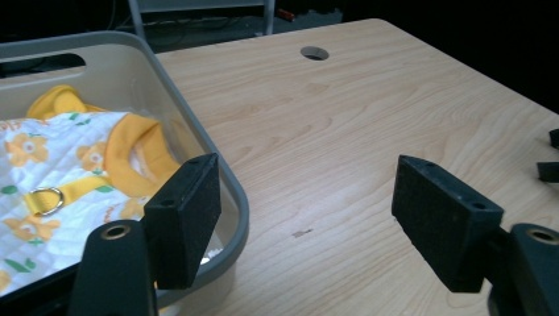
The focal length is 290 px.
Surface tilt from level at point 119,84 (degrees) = 85
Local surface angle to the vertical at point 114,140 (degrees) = 49
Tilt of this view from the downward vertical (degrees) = 43
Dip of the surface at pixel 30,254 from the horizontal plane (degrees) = 49
